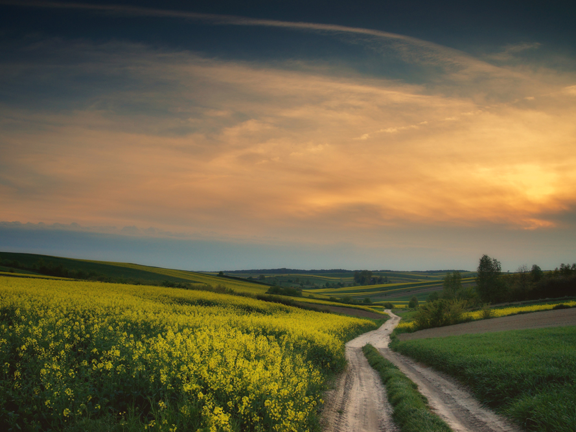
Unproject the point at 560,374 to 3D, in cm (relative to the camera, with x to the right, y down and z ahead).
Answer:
(849, 496, 1035)

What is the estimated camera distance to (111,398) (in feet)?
21.1

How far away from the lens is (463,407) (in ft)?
35.2

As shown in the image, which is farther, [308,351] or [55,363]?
[308,351]

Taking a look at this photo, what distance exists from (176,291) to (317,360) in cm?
2650

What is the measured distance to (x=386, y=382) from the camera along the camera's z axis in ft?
45.1

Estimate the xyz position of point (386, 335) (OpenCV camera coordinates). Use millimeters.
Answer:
(11525, 14185, 38216)

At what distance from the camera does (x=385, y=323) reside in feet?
194

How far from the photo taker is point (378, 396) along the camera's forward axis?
1188cm

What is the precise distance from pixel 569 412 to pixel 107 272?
7443 cm

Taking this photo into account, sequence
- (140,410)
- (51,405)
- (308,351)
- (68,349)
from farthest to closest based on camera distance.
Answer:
(308,351), (68,349), (140,410), (51,405)

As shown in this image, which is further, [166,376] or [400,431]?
[400,431]

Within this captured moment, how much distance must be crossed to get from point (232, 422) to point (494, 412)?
8555 mm

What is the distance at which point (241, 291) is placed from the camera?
56.5m

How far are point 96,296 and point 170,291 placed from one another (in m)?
15.1

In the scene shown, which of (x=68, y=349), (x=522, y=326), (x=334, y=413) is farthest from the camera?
(x=522, y=326)

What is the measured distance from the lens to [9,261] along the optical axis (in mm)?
57153

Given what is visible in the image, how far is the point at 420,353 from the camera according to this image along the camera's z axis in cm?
1974

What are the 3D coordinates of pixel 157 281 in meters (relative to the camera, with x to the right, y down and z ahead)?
(-23.79, 11.98, 57.31)

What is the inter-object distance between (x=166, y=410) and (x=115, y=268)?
257 ft

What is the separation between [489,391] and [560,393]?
239 centimetres

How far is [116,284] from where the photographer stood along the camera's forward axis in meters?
36.5

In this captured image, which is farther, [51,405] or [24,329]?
[24,329]
